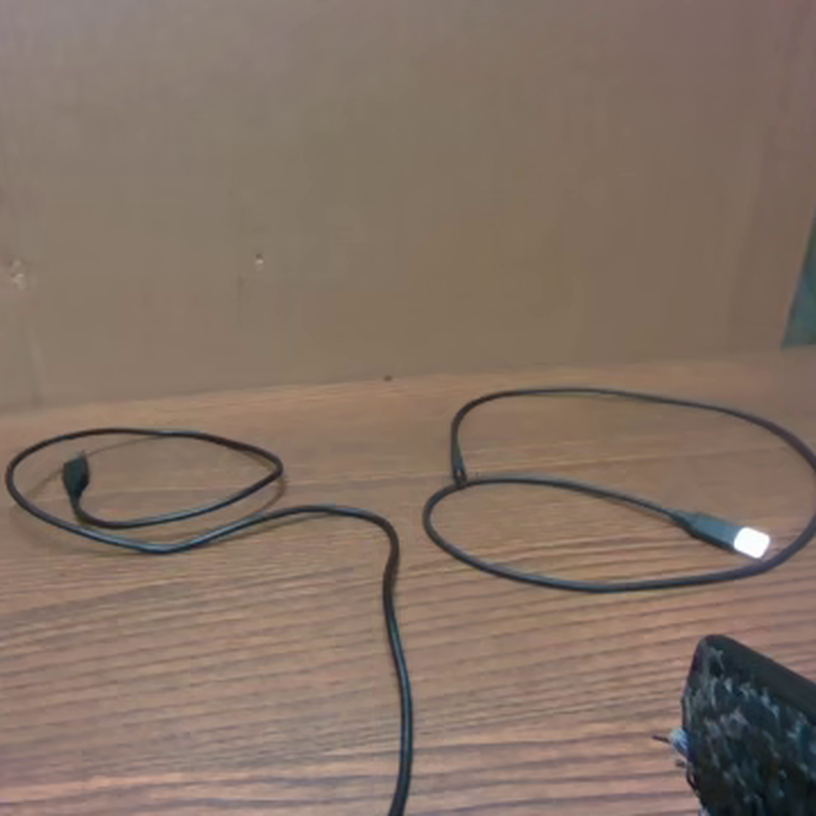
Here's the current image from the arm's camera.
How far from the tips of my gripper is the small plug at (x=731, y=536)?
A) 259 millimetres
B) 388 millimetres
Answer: B) 388 millimetres
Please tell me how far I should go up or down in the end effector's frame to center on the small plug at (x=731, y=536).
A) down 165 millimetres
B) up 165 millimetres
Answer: A) down 165 millimetres
